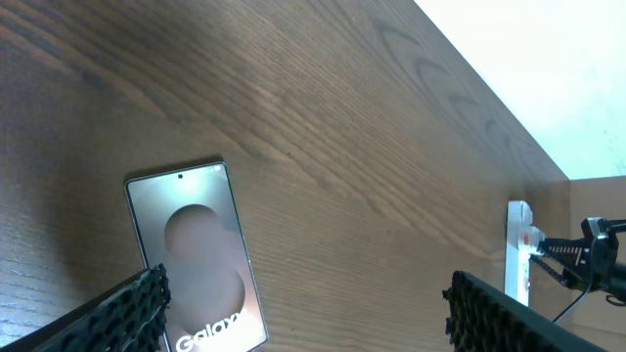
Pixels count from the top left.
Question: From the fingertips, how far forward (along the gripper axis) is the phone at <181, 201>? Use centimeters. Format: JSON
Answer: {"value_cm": 14.0}

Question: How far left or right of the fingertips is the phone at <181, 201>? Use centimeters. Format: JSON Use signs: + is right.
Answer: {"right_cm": -10.3}

